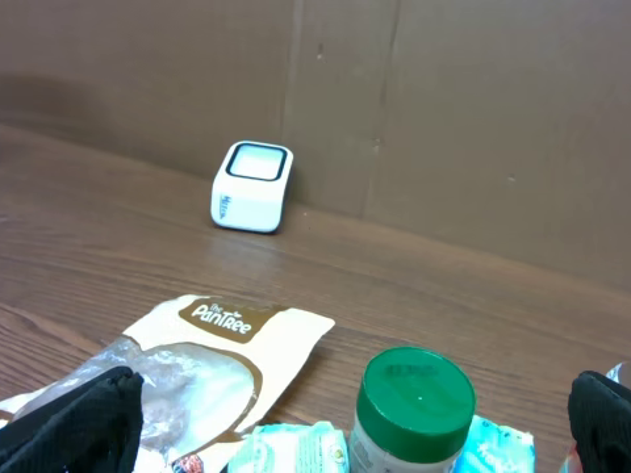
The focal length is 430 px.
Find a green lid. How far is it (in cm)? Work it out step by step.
Pixel: (417, 400)
Edge pixels: (361, 388), (470, 422)
Apparent size = sqrt((470 - 361)^2 + (422 - 388)^2) = 114 px
Physical size: about 6.0 cm
Distance from the camera = focal length * physical size / apparent size = 430 * 6.0 / 114 = 22.6 cm
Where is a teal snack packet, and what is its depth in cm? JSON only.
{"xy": [498, 451], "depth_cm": 27.6}
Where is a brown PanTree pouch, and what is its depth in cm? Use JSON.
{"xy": [216, 350], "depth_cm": 31.0}
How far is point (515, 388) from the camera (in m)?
0.369
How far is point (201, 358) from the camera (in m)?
0.301
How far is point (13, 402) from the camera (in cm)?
26.1
